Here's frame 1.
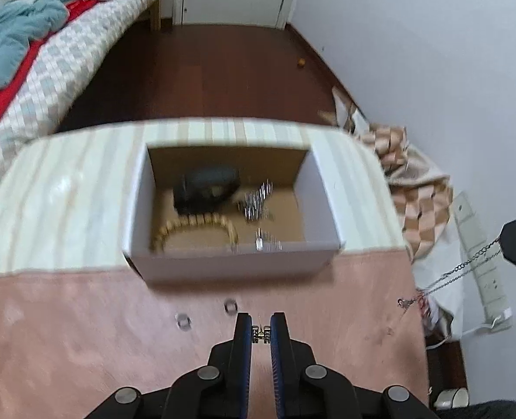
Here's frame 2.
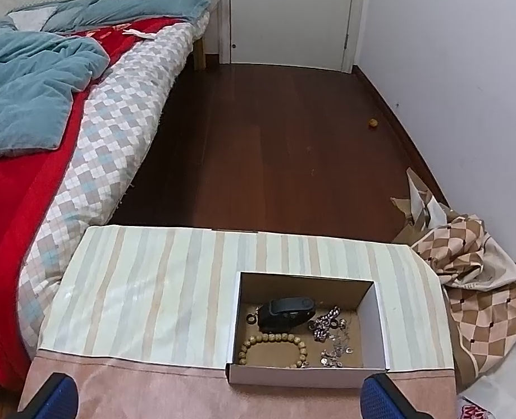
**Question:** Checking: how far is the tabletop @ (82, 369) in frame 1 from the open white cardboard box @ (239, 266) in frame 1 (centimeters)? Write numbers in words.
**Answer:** Eighteen centimetres.

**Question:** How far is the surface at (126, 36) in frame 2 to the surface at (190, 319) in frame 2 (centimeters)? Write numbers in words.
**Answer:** One hundred twenty centimetres.

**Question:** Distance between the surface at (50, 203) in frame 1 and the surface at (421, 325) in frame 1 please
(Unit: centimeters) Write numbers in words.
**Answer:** Forty-seven centimetres.

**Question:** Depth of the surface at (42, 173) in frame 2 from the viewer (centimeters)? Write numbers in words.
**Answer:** Fifty-four centimetres.

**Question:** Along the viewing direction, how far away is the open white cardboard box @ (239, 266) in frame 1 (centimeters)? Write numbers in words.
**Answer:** Twenty-two centimetres.

